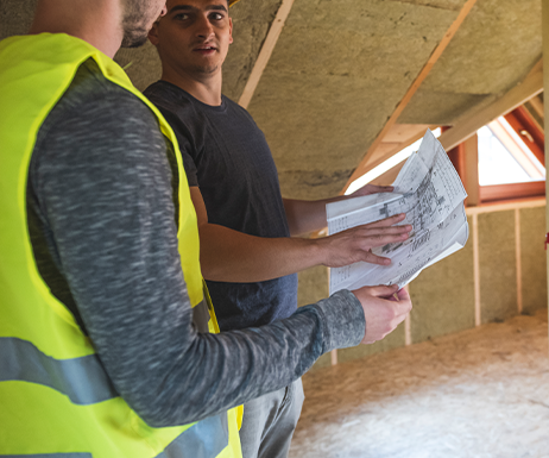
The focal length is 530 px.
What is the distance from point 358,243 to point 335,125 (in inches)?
63.1

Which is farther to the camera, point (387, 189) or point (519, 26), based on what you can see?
point (519, 26)

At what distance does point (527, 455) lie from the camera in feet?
8.50

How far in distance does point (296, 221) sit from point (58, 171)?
3.43 feet

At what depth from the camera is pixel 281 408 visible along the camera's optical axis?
4.40ft

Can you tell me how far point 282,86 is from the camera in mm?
2217

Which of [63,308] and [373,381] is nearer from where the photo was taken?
[63,308]

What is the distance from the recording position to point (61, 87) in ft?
1.78

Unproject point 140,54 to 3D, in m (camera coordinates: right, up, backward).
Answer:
(-0.47, 0.62, -1.86)

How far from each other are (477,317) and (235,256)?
12.9 ft

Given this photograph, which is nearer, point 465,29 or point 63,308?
point 63,308

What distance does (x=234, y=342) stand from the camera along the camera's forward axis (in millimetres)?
637

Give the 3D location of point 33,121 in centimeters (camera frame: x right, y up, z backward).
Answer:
(-24, 11, -53)

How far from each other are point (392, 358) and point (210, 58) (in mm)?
3150

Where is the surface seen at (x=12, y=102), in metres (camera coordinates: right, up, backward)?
(-0.27, 0.13, -0.55)

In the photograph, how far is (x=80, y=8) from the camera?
66 cm

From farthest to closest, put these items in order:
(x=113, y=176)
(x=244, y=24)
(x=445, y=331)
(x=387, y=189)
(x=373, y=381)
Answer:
(x=445, y=331), (x=373, y=381), (x=244, y=24), (x=387, y=189), (x=113, y=176)

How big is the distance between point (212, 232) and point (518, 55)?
2262mm

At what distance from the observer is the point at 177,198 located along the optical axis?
0.64 metres

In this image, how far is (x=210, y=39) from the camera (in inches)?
52.7

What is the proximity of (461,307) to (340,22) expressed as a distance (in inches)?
122

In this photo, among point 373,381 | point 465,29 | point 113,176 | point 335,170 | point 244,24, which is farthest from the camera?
point 373,381

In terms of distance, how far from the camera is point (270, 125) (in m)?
2.41
